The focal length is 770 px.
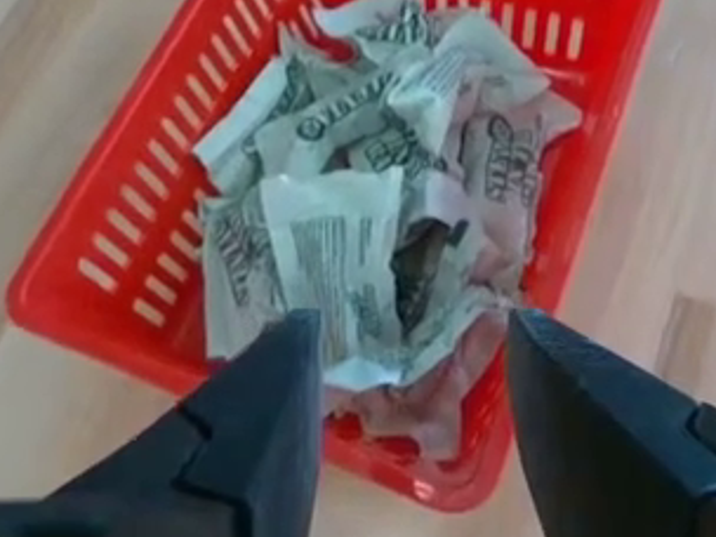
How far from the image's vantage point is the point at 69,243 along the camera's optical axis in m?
0.179

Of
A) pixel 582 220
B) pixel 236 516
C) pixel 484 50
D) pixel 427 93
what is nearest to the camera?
pixel 236 516

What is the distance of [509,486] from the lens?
0.632 ft

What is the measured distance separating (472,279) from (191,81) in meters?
0.090

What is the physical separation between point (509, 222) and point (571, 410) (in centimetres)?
12.7

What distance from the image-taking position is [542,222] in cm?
20.9

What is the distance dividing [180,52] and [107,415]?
0.102m

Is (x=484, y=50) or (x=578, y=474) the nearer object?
(x=578, y=474)

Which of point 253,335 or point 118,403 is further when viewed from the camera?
point 118,403

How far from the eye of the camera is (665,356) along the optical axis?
0.652 ft

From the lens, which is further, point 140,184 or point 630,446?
point 140,184

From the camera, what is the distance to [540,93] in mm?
224

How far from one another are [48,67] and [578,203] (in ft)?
0.672

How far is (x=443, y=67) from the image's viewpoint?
19.5 centimetres

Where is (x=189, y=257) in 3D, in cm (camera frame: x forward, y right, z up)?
(21.9, -4.8, 0.3)

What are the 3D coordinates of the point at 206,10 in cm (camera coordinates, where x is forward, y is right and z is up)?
(20.0, -4.0, 6.8)

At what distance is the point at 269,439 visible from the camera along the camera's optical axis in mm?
73

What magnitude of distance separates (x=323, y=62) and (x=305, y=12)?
0.077ft

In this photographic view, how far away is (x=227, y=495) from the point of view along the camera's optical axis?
62 mm

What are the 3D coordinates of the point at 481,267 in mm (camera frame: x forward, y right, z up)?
(187, 30, 1)

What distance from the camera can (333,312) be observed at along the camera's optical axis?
7.09 inches

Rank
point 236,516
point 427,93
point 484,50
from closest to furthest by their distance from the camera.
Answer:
point 236,516 < point 427,93 < point 484,50

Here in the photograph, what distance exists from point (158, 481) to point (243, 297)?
13.3cm
